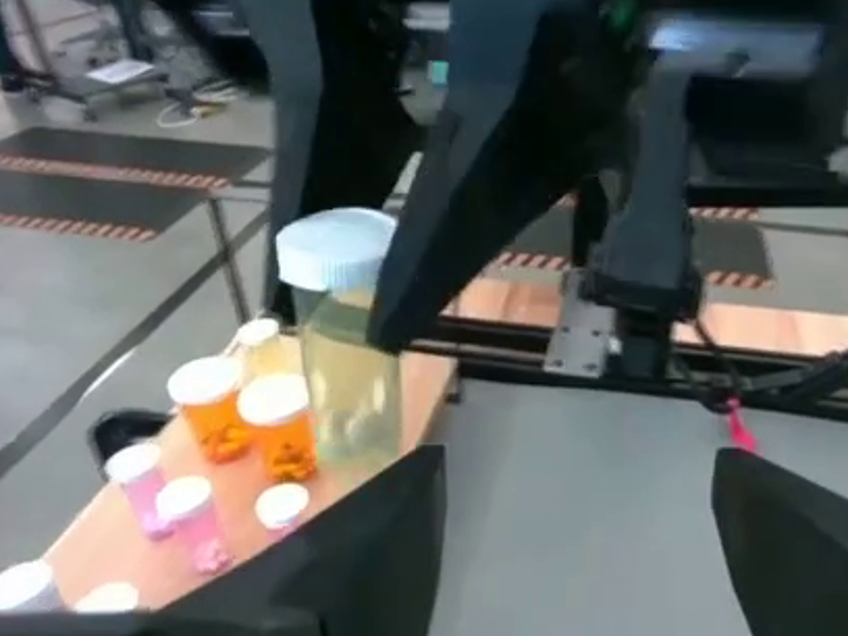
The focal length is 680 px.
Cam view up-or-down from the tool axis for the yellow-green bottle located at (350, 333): up
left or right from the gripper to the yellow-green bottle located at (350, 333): left
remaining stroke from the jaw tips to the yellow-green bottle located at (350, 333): 3.6 cm
